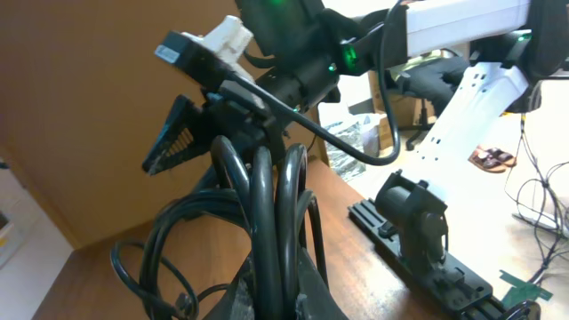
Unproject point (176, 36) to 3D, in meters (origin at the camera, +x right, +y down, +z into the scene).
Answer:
(-0.079, -0.091, 0.208)

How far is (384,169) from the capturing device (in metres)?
2.31

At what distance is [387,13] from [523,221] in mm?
1748

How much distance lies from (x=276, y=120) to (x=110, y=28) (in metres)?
0.68

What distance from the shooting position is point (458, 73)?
2.02 meters

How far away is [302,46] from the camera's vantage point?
27.9 cm

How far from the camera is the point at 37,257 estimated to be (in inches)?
28.58

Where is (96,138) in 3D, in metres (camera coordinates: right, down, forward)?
(-0.516, -0.061, 0.784)

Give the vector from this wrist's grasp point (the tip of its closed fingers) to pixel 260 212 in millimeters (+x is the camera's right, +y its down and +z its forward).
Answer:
(-6, -20, -18)

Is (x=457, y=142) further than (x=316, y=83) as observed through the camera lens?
Yes

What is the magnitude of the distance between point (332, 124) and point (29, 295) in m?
1.98

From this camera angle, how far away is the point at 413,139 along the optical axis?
2.46 meters

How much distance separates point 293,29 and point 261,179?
22.3 centimetres

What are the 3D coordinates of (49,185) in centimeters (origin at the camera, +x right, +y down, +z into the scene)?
(-65.7, 6.9, 79.6)

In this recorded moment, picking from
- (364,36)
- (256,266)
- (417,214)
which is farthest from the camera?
(417,214)

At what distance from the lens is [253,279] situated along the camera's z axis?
0.232 feet

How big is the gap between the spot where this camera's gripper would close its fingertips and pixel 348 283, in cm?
45.3

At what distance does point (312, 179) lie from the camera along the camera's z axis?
2.785ft

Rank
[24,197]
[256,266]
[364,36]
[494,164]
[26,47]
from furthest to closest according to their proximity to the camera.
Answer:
[494,164], [24,197], [26,47], [364,36], [256,266]

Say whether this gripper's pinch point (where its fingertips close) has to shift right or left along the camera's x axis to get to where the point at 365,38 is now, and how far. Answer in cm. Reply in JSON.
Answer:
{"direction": "right", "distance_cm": 7.9}

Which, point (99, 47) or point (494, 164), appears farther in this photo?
point (494, 164)

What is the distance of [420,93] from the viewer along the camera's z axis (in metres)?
2.11

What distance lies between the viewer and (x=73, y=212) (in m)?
0.84

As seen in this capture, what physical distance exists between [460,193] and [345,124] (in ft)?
2.97

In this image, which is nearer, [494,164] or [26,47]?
[26,47]

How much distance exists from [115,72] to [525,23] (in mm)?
830

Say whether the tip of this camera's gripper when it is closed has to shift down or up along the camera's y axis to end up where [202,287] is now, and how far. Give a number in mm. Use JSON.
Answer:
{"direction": "down", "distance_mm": 224}
